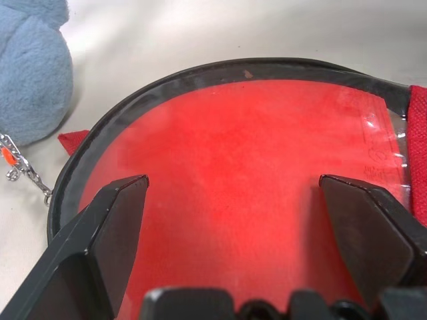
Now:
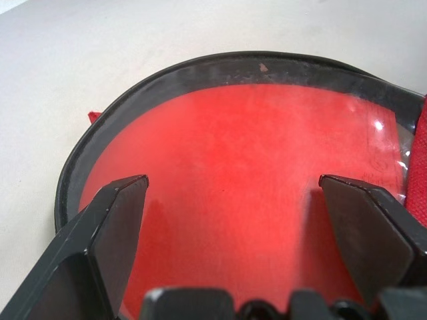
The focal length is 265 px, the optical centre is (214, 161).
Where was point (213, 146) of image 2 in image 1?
[207, 160]
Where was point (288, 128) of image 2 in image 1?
[283, 131]
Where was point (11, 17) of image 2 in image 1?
out of view
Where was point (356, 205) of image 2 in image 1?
on the gripper
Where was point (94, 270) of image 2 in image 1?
on the gripper
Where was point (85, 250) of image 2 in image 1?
on the gripper
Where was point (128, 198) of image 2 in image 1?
on the gripper
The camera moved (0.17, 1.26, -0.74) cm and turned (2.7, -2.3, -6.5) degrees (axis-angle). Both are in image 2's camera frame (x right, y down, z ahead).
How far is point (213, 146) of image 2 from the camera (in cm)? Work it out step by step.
In image 1: (207, 160)
Lens distortion: small
Without the rotation = (207, 160) rotated by (-2.7, 2.3, 6.5) degrees = (217, 172)
Parallax in y = 172 - 146 = 26 px
Pixels from centre = 172 - 161 = 11 px
Depth = (focal length * move down - pixels from centre * move ahead) / parallax = (265 * 1.26 - 11 * (-0.74)) / 26 = (333.9 - (-8.14)) / 26 = 342.04 / 26 = 13.2 cm
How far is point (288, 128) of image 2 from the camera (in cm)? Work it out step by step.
In image 1: (283, 131)
Lens distortion: small
Without the rotation = (283, 131) rotated by (-2.7, 2.3, 6.5) degrees = (296, 152)
Parallax in y = 152 - 128 = 24 px
Pixels from centre = 152 - 161 = -9 px
Depth = (focal length * move down - pixels from centre * move ahead) / parallax = (265 * 1.26 - (-9) * (-0.74)) / 24 = (333.9 - 6.66) / 24 = 327.24 / 24 = 13.6 cm
